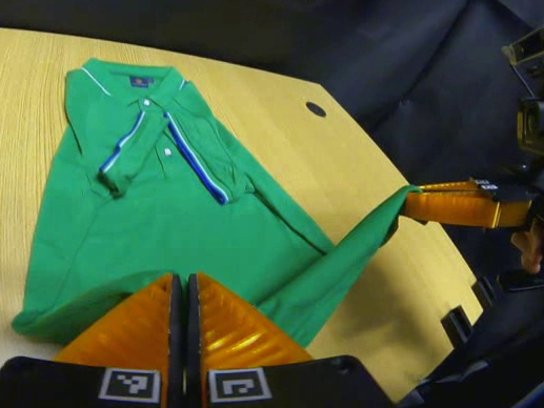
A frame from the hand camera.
Which one is less deep in the scene, the point at <122, 372> or the point at <277, 342>? Answer in a sentence.
Answer: Weighing the point at <122, 372> against the point at <277, 342> for camera distance, the nearer is the point at <122, 372>.
Quick one: the point at <46, 324> or the point at <282, 143>, which is farther out from the camera? Answer in a sentence.
Answer: Checking the point at <282, 143> against the point at <46, 324>, the farther from the camera turns out to be the point at <282, 143>.
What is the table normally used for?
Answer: It gives a flat surface to put things on or work at.
How far apart are the point at <282, 143> and the green polo shirt at <168, 223> in real space, point to point? Measure in centimeters. Answer in a sentence.
Answer: In the real scene, the point at <282, 143> and the green polo shirt at <168, 223> are separated by 25.8 cm, point to point.
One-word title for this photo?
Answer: Folding
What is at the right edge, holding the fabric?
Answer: Another gripper with orange fingers
What's the z-distance of the green polo shirt at <168, 223> from the camera? Measure in centimeters. Answer in a sentence.
Answer: The green polo shirt at <168, 223> appears at a camera distance of 29.1 cm.
